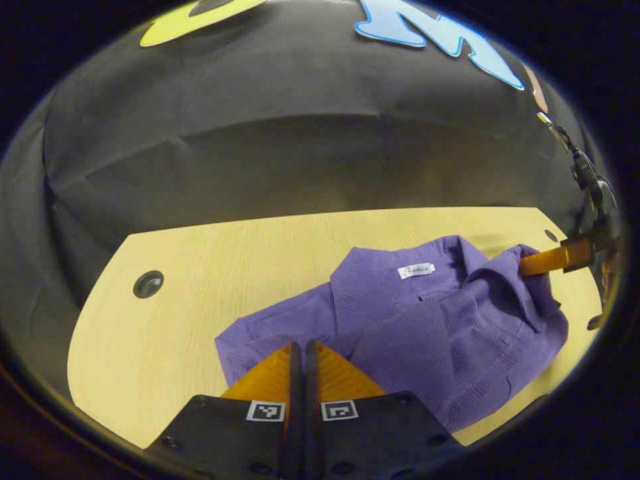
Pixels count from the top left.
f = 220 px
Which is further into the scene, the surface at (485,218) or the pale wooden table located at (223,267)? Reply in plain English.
Between the surface at (485,218) and the pale wooden table located at (223,267), the greater distance from the camera belongs to the surface at (485,218).

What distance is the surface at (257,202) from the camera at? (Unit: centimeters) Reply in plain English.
The camera sees the surface at (257,202) at a depth of 37.1cm.

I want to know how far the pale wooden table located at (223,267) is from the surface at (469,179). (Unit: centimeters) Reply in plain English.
distance from the pale wooden table located at (223,267) to the surface at (469,179) is roughly 52.9cm

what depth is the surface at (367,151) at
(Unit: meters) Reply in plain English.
From the viewpoint of this photo, the surface at (367,151) is 0.328m away.

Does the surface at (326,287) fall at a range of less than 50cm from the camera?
Yes

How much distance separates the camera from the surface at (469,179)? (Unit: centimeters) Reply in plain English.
The depth of the surface at (469,179) is 37.8cm.

